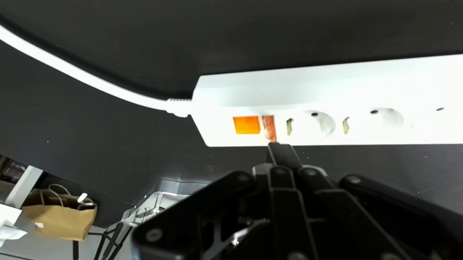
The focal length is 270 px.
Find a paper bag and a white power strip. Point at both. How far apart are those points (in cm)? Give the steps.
Paper bag: pixel (63, 222), depth: about 120.3 cm
White power strip: pixel (388, 102), depth: about 17.6 cm
Offset across the image: about 97.2 cm
Depth offset = 120.3 - 17.6 = 102.7 cm
Distance = sqrt(offset across the image^2 + depth offset^2) = sqrt(97.2^2 + 102.7^2) = 141.4 cm
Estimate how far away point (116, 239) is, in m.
1.513
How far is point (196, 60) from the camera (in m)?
0.208
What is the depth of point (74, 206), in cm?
122.7
